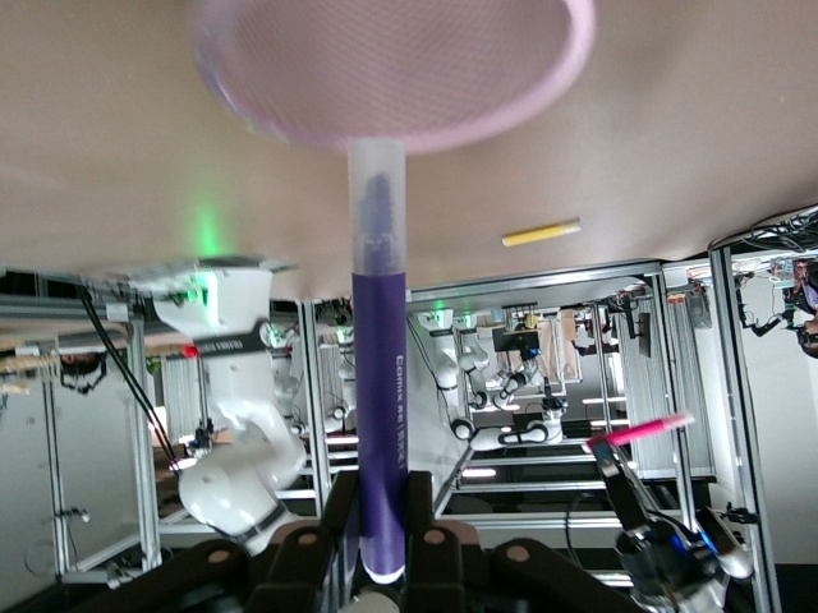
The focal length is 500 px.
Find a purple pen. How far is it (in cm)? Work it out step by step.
Location: (381, 385)
Endpoints: (376, 138), (380, 584)
Size in pixels = sqrt((380 - 376)^2 + (584 - 138)^2) = 446 px
Real size: about 12.9 cm
Depth = focal length * real size / size in pixels = 500 * 12.9 / 446 = 14.5 cm
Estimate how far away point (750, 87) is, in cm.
35.5
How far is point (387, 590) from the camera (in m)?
0.168
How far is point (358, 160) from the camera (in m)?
0.132
